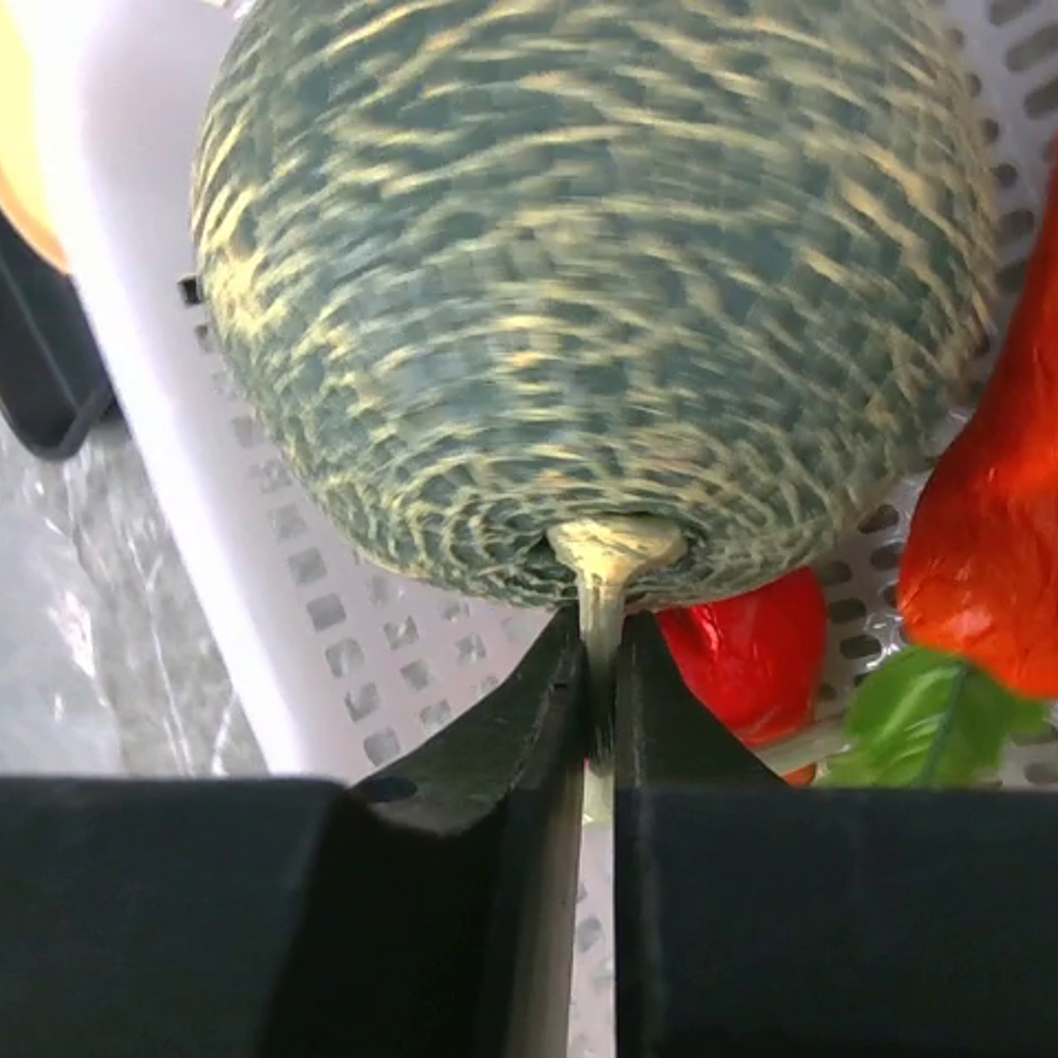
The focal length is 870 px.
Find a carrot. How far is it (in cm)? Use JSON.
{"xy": [1028, 549], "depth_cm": 14.4}
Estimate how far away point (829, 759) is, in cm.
17.7
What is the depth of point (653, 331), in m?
0.095
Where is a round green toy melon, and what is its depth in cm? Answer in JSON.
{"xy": [547, 263], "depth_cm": 9.2}
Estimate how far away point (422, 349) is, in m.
0.098
